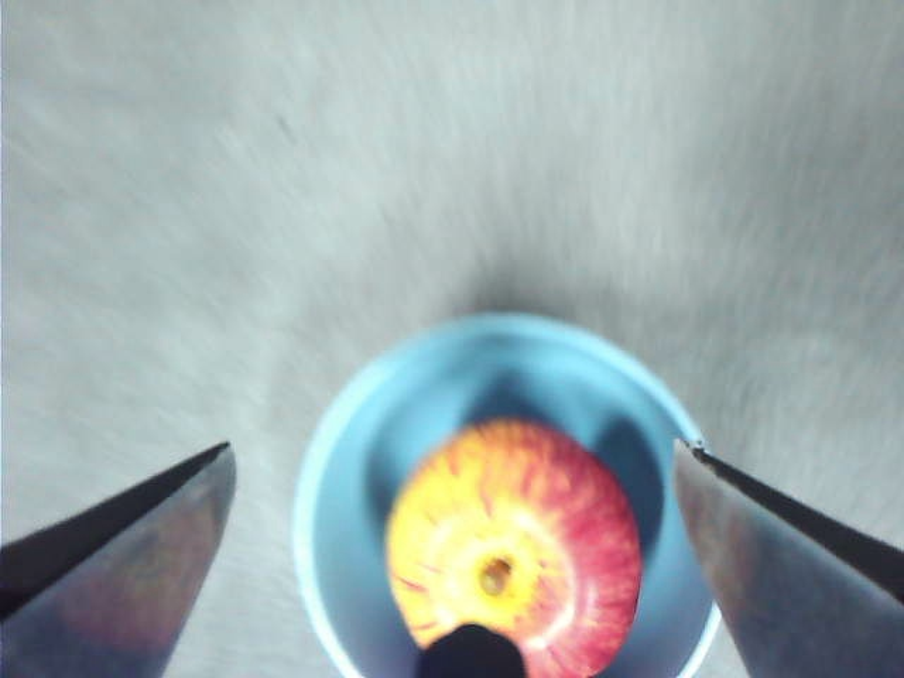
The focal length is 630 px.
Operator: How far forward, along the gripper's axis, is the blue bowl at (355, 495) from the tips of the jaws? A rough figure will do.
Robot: 6 centimeters
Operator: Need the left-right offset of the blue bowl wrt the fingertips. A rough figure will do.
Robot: left: 4 centimeters
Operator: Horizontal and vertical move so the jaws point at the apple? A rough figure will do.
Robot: right: 1 centimeter, then down: 4 centimeters
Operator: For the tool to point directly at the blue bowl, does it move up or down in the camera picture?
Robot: down
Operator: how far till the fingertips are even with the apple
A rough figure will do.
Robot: 2 centimeters
